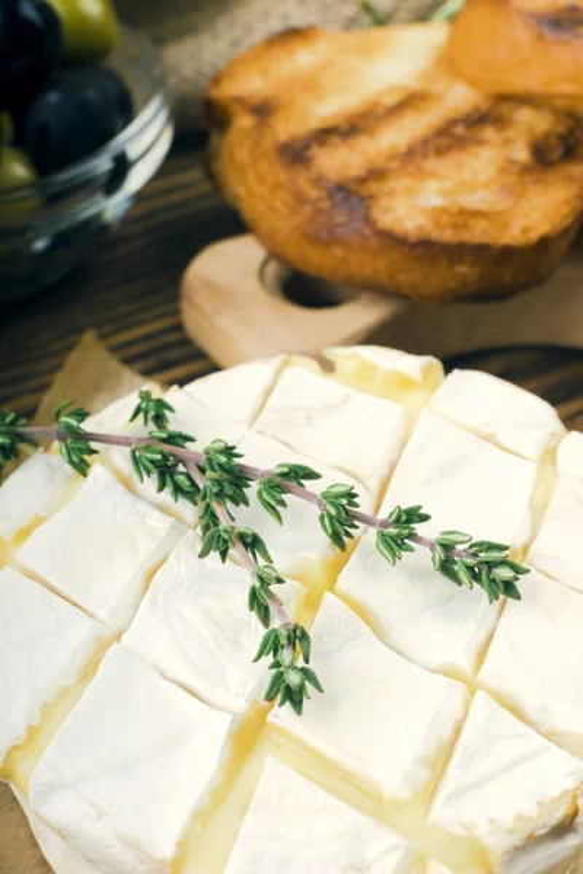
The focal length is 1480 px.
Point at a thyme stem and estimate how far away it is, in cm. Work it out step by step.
Location: (244, 469)
Edges: (16, 430), (467, 557)
Span in the image = √((467 - 16)² + (557 - 430)²) = 469 px
Actual span ≈ 6.8 cm
Distance = focal length × actual span / span in the image = 1480 × 6.8 / 469 = 21.5 cm
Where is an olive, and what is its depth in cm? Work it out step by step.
Location: (76, 115)
Edges: (29, 158), (118, 76)
Span in the image = √((118 - 29)² + (158 - 76)²) = 121 px
Actual span ≈ 2.2 cm
Distance = focal length × actual span / span in the image = 1480 × 2.2 / 121 = 26.9 cm
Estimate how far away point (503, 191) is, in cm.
25.9
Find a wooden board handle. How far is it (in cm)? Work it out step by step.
Location: (263, 308)
Edges: (181, 293), (402, 310)
Span in the image = √((402 - 181)² + (310 - 293)²) = 222 px
Actual span ≈ 4.2 cm
Distance = focal length × actual span / span in the image = 1480 × 4.2 / 222 = 28.0 cm
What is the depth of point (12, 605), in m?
0.209
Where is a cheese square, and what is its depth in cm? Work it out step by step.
Location: (375, 708)
Edges: (312, 628), (432, 781)
Span in the image = √((432 - 312)² + (781 - 628)²) = 194 px
Actual span ≈ 2.6 cm
Distance = focal length × actual span / span in the image = 1480 × 2.6 / 194 = 19.8 cm
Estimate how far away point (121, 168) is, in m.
0.278
